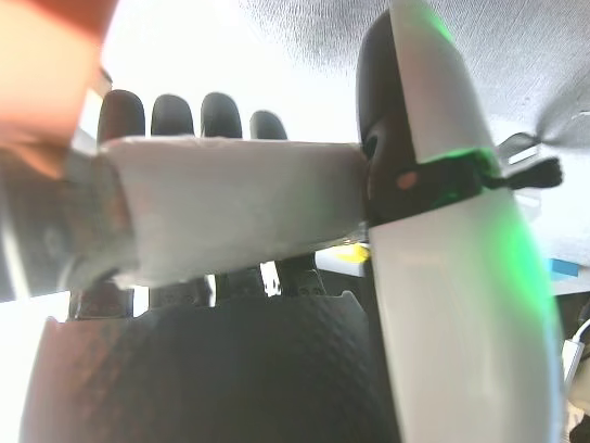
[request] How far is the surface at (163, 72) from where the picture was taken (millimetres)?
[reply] About 197 mm.
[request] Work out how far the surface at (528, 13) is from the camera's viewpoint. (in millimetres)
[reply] Depth: 117 mm.
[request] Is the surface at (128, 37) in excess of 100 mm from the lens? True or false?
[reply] True
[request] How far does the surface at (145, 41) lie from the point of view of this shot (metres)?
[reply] Somewhere near 0.176 m.
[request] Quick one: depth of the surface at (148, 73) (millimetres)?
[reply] The depth is 200 mm.
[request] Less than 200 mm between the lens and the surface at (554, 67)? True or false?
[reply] True
